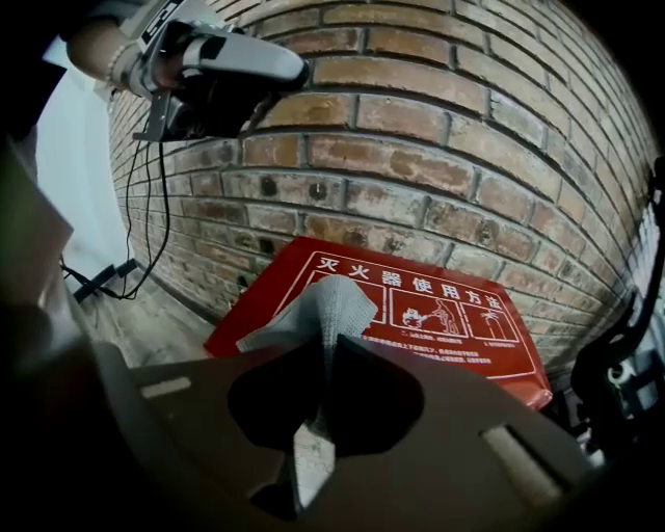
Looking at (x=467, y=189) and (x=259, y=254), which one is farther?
(x=259, y=254)

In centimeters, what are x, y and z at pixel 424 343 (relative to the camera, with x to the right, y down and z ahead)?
(8.0, 7.2, 11.6)

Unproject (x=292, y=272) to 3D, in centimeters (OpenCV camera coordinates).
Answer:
(-4.5, 1.4, 17.5)

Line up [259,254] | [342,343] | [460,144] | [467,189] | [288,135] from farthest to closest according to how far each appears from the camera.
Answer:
[259,254]
[288,135]
[467,189]
[460,144]
[342,343]

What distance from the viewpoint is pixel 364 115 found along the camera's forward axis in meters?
0.16

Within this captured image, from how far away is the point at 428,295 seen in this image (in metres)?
0.16

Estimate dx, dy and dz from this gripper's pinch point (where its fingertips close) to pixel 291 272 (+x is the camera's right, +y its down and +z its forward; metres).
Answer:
(-0.039, -0.039, 0.068)

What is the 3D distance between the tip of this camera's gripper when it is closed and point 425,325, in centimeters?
9.9

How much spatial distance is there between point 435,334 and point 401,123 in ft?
0.80

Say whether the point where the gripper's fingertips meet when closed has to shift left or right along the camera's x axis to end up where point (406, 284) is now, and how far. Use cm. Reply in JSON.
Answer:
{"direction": "right", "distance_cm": 9.5}

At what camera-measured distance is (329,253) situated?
21.2 cm

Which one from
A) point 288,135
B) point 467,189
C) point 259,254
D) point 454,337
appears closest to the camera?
point 454,337

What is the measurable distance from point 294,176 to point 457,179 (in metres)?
0.24

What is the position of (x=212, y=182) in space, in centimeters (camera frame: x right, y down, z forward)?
(-25.0, -16.3, 26.1)

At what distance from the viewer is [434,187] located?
181mm

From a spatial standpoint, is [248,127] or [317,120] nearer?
[317,120]

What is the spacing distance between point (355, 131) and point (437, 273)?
22.3cm

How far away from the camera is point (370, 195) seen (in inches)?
8.29

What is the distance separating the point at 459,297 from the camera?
6.27 inches

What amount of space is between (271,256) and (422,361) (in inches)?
12.24

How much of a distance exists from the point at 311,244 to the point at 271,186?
0.12 m

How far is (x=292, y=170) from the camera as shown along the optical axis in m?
0.22

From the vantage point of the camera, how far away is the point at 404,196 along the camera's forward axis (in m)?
0.20

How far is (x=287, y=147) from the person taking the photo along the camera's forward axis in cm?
20.2

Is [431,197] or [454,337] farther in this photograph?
[431,197]

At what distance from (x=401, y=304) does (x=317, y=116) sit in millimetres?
261

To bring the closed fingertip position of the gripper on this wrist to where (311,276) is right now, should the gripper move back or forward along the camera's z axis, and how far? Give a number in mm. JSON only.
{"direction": "forward", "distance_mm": 66}
